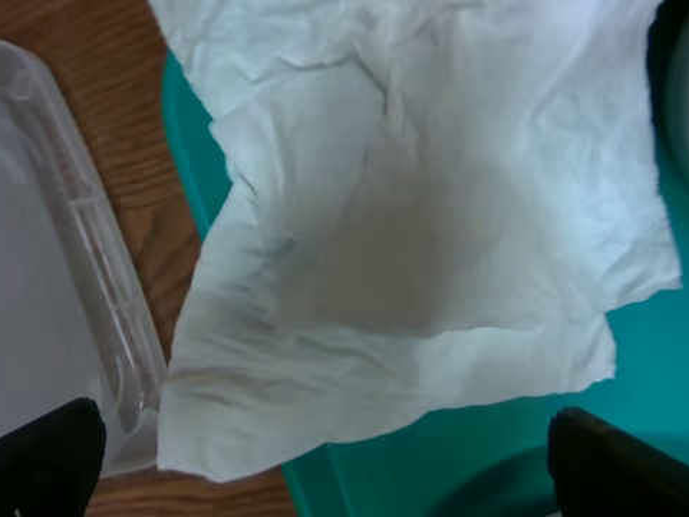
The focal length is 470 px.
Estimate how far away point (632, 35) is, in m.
0.115
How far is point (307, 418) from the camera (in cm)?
17.1
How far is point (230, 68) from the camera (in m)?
0.160
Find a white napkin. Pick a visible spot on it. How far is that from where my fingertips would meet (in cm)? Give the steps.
Where the fingertips would meet: pixel (325, 425), depth ≈ 9.5 cm
White napkin: pixel (437, 328), depth ≈ 15.5 cm
Forward = object depth − fingertip depth = 15.5 − 9.5 = 6.0 cm
Right of the fingertips ≈ 3.7 cm
Down from the fingertips ≈ -1.1 cm
Distance = √(forward² + right² + down²) = √(6.0² + 3.7² + (-1.1)²) = 7.1 cm
